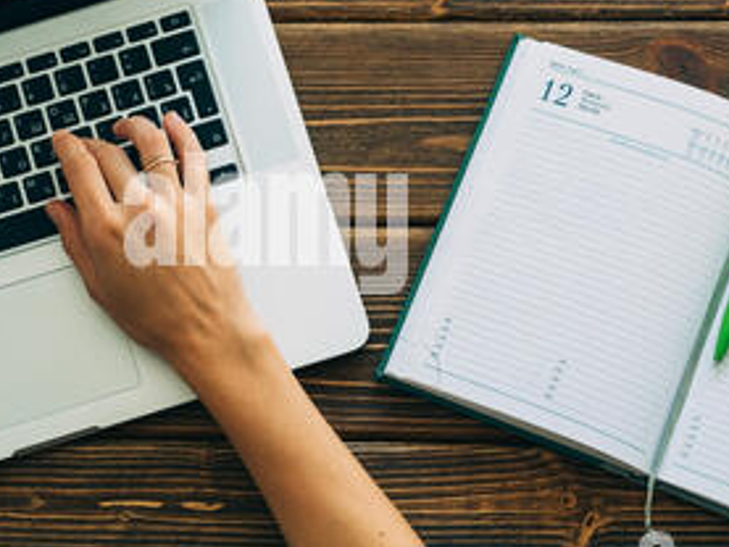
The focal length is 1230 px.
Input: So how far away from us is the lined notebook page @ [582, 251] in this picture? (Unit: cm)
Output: approximately 66.5 centimetres
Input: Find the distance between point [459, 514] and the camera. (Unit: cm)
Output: approximately 66.9 centimetres
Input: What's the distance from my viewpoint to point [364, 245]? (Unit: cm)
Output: approximately 69.1 centimetres
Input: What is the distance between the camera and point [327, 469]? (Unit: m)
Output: approximately 0.629 metres
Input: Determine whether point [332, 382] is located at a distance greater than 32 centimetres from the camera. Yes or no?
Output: yes
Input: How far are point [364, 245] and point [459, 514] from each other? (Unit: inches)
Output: approximately 6.1 inches
